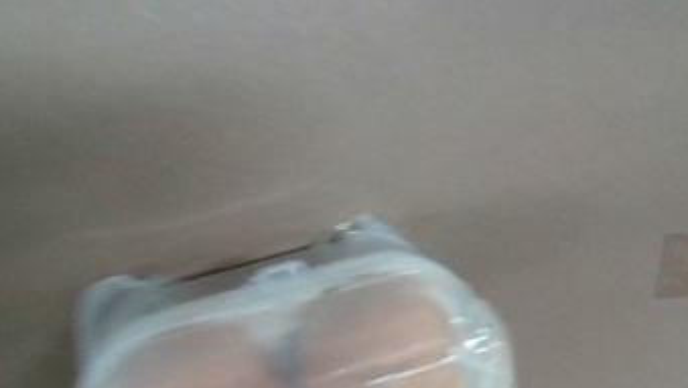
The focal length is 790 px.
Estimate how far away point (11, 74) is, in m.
0.190
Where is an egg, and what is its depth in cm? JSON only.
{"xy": [376, 344], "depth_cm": 18.1}
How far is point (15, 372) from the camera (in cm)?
21.0
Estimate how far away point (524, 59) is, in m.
0.233
